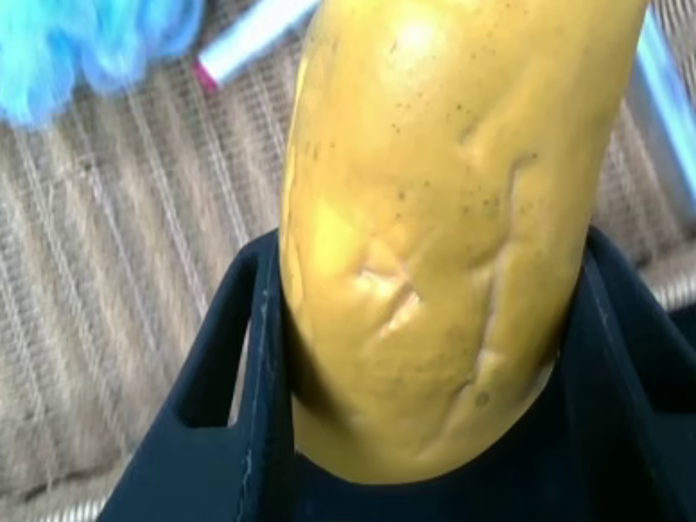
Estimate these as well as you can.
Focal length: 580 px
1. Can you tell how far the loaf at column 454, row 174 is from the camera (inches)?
It's about 3.0 inches away.
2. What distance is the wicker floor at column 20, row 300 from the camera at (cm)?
The wicker floor at column 20, row 300 sits about 27.4 centimeters away.
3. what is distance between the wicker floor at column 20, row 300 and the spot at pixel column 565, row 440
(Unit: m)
0.261 meters
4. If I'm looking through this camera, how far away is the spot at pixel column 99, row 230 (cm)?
That's 27.5 centimeters.
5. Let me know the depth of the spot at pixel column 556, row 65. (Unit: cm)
About 7.3 centimeters.
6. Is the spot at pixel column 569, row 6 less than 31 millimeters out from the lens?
No
